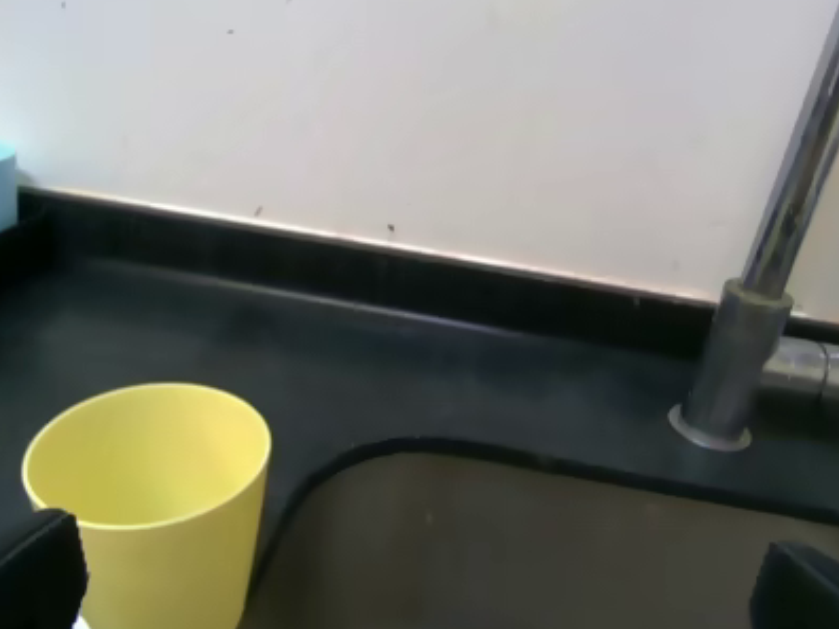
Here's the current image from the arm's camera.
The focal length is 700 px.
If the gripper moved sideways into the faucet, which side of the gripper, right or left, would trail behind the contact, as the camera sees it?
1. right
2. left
2
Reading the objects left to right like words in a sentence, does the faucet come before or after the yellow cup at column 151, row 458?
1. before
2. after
2
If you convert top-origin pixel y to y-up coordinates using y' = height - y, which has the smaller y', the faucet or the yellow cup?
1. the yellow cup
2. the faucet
1
